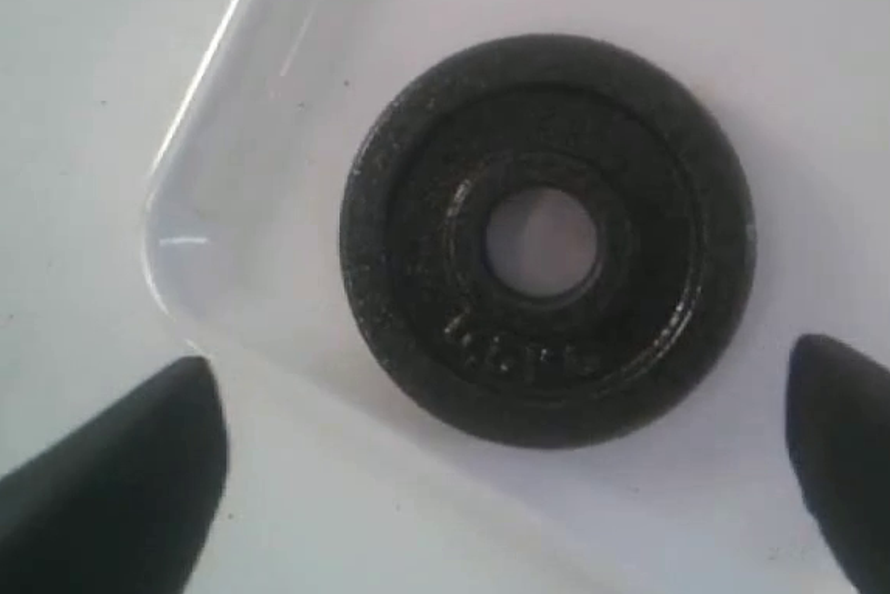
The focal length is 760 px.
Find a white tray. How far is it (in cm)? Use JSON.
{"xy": [214, 106], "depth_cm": 18.5}
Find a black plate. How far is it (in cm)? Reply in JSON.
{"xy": [549, 234], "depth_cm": 17.6}
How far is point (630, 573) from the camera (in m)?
0.174
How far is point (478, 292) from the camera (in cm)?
16.8
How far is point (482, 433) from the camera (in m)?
0.167
